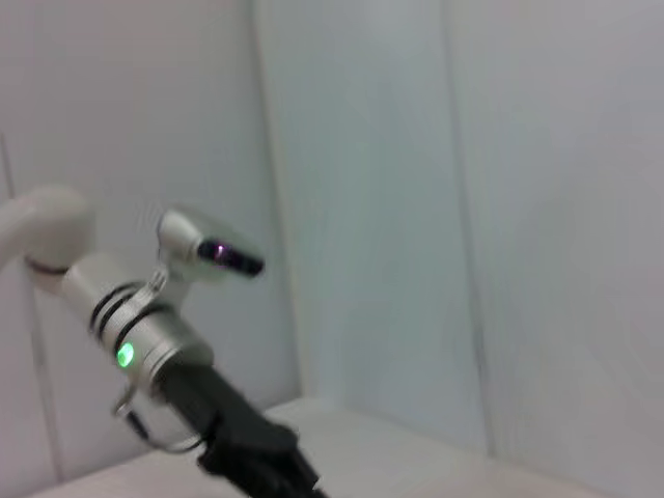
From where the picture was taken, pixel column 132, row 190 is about 897 millimeters away.
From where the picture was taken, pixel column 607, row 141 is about 565 millimeters away.
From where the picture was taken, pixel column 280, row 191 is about 1055 millimeters away.
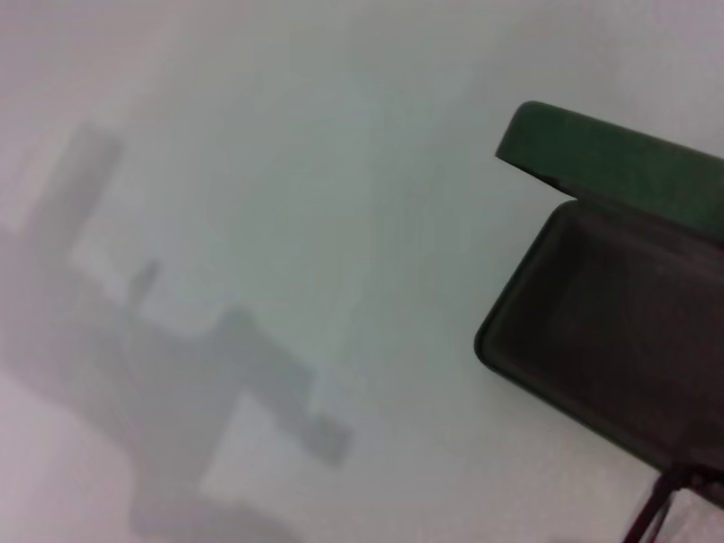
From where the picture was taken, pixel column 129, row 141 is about 337 millimeters away.
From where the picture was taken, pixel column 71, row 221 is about 335 millimeters away.
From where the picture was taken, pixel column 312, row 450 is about 242 millimeters away.
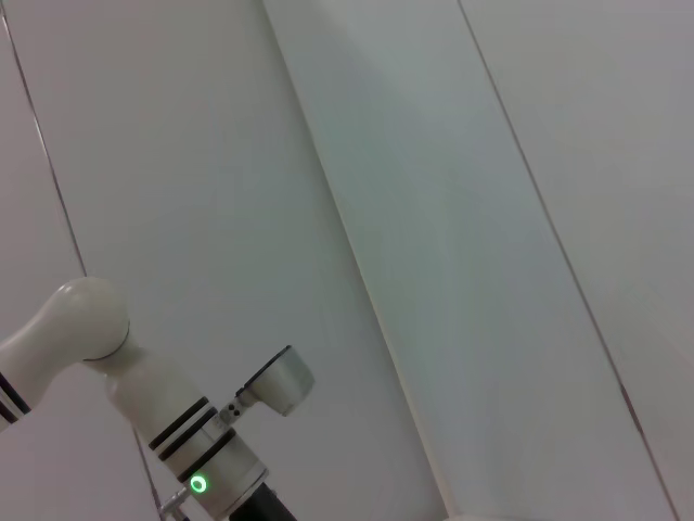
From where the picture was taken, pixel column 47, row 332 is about 487 millimeters away.
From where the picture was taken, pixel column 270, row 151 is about 1030 millimeters away.
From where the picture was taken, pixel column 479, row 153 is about 768 millimeters away.
